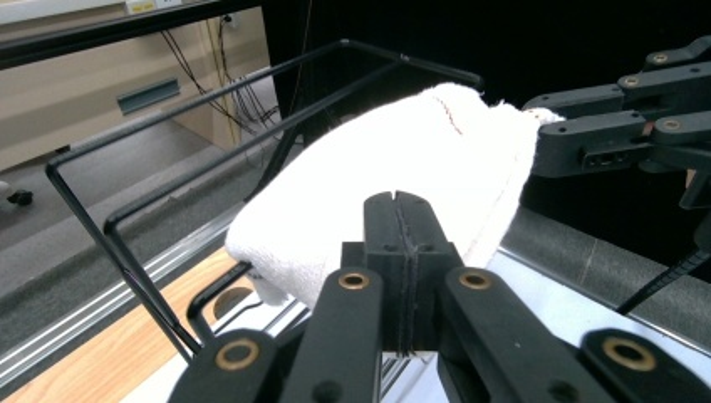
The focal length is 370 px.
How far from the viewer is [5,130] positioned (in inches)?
39.41

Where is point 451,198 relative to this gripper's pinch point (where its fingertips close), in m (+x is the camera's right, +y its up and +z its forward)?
(0.026, 0.009, 0.021)

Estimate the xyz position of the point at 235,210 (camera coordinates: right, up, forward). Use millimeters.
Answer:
(-463, -34, 1398)

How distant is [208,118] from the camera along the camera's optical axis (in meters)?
1.621

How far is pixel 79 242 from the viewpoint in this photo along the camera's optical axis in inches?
49.54

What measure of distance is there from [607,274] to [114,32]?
5.041ft

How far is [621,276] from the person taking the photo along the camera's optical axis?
117.6 centimetres

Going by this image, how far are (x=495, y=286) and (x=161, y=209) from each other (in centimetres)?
153.7

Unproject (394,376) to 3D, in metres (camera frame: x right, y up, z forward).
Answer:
(0.037, -0.166, 0.344)

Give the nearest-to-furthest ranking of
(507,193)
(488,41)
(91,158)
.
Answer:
(507,193) < (488,41) < (91,158)

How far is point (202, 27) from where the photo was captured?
126.9 centimetres

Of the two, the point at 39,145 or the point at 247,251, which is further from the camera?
the point at 39,145

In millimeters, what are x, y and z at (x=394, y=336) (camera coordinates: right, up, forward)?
(8, -29, 78)

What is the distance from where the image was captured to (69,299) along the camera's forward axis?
1.096m

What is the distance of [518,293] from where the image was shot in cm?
42.0

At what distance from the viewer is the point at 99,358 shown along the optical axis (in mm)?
372

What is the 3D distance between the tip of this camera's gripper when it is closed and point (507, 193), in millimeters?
55

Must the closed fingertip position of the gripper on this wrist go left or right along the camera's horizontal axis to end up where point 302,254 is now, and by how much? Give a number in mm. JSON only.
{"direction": "left", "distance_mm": 26}

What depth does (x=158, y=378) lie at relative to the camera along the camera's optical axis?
0.340m

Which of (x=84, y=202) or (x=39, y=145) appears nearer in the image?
(x=39, y=145)

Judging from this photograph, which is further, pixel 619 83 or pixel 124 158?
pixel 124 158

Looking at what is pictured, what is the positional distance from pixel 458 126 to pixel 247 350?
133 millimetres

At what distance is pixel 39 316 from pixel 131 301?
24.7 centimetres

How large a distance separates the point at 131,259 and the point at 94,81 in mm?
1271

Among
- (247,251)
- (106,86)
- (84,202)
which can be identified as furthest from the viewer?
(84,202)

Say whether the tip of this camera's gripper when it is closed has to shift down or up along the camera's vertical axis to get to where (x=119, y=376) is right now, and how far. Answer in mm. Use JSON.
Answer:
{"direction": "down", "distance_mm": 166}

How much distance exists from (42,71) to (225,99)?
59.1 centimetres
